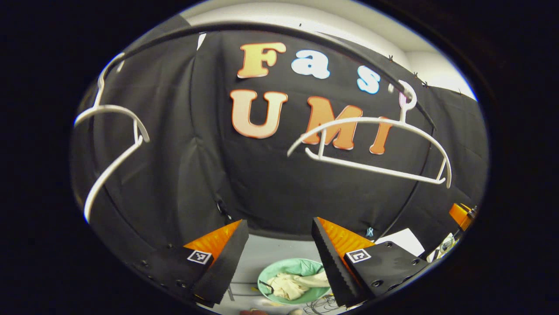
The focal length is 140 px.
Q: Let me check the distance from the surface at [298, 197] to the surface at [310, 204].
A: 13.3 cm
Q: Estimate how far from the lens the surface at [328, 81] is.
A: 70.2 cm
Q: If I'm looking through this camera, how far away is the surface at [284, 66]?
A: 67.4 cm
